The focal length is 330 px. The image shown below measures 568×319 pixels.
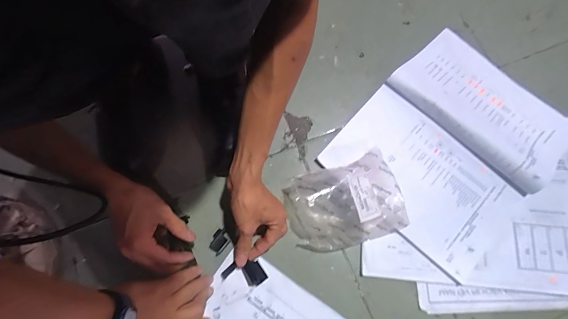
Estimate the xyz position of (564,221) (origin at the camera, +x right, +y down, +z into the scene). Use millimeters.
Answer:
(419, 92, 487)

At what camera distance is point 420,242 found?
19.67 inches

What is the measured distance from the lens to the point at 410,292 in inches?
19.33

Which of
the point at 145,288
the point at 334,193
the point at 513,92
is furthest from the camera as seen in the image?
the point at 513,92

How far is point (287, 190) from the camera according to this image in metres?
0.536

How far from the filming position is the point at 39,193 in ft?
1.806

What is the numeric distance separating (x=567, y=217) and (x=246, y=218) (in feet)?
1.563

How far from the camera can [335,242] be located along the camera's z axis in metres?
0.488

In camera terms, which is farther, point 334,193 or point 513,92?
point 513,92

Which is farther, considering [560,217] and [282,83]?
[560,217]

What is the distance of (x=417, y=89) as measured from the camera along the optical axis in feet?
1.806

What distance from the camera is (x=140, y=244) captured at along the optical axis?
1.350 ft

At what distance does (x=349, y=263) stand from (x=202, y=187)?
0.267m

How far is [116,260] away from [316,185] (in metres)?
0.348

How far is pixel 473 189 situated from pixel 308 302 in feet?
1.021

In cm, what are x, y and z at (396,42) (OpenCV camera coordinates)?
(21.0, -21.7, 60.6)

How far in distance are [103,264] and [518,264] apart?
2.086 feet

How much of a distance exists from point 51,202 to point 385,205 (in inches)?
21.56

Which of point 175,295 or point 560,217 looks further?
point 560,217

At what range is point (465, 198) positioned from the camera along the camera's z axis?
1.676ft

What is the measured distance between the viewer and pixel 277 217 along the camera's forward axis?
1.468 ft

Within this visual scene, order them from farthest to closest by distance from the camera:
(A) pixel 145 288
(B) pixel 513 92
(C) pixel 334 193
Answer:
(B) pixel 513 92, (C) pixel 334 193, (A) pixel 145 288

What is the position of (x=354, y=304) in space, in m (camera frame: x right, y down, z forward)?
(0.106, 0.219, 0.491)
